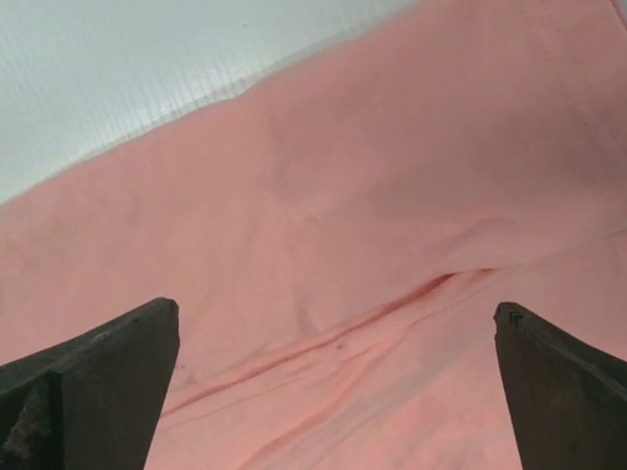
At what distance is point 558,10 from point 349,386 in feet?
0.566

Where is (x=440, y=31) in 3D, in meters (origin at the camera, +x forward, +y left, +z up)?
(0.196, -0.047, 0.075)

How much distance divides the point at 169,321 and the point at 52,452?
0.055m

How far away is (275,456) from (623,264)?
0.178 meters

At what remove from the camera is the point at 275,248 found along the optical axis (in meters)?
0.231

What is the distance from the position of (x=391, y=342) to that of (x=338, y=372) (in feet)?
0.093

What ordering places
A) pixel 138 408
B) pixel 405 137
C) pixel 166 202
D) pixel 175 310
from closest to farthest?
pixel 138 408 < pixel 175 310 < pixel 405 137 < pixel 166 202

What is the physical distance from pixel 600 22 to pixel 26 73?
227 mm

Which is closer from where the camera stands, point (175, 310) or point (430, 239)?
point (175, 310)

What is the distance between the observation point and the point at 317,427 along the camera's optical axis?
0.248 m

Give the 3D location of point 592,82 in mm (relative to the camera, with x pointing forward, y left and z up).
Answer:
(189, -102, 56)

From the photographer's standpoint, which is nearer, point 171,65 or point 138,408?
point 138,408

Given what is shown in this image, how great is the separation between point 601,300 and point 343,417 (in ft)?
0.403

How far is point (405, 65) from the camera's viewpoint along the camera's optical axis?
7.93 inches

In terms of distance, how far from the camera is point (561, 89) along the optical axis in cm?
19.2

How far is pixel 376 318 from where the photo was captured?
229mm

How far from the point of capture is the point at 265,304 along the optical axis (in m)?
0.238

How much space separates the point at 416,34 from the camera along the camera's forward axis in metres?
0.198

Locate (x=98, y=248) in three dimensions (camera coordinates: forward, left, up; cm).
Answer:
(24.8, 9.5, -0.6)

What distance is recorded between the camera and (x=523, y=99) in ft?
0.643

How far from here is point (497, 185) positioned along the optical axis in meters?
0.206

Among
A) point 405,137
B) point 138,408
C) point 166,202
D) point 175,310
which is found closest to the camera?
point 138,408

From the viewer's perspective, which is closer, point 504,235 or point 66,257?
point 504,235
